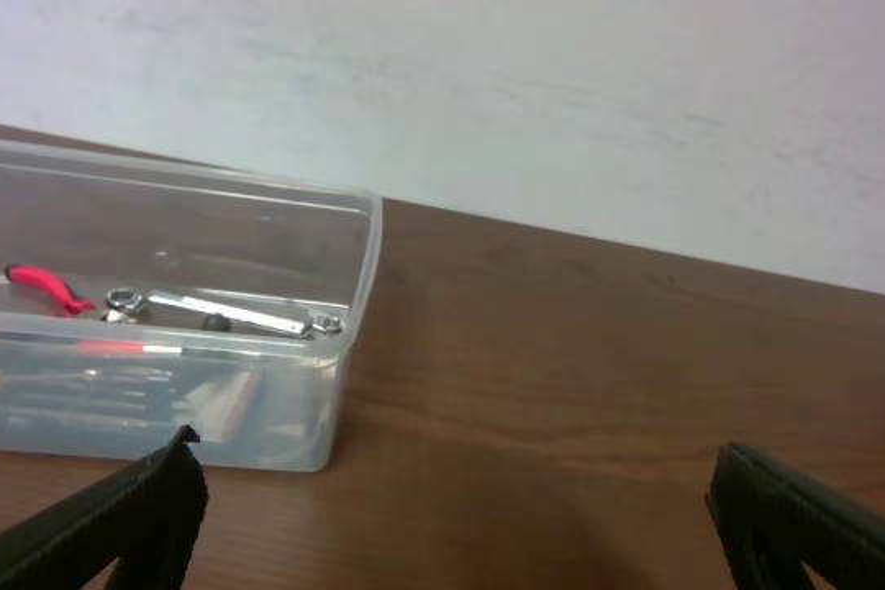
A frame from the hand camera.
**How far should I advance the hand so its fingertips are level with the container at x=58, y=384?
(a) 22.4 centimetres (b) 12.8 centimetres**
b

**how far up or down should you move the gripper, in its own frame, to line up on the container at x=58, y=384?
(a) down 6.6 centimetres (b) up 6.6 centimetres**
a

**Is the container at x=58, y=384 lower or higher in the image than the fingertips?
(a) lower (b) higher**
b

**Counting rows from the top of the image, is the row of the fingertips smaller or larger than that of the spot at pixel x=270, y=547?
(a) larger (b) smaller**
b

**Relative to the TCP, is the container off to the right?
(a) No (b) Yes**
a

